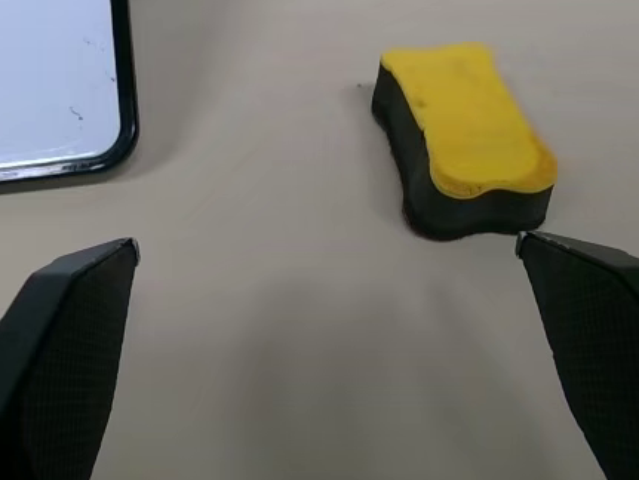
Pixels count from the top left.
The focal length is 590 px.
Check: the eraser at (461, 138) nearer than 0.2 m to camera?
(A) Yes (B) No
A
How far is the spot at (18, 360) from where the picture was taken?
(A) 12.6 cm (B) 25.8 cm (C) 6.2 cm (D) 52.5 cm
C
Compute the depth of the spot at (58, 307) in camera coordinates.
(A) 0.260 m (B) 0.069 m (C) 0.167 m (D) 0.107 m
B
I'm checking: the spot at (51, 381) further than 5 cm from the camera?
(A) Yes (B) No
A
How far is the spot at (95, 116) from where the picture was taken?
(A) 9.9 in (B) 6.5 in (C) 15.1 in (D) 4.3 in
B
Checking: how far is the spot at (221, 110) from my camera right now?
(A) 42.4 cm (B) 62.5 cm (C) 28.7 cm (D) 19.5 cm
D
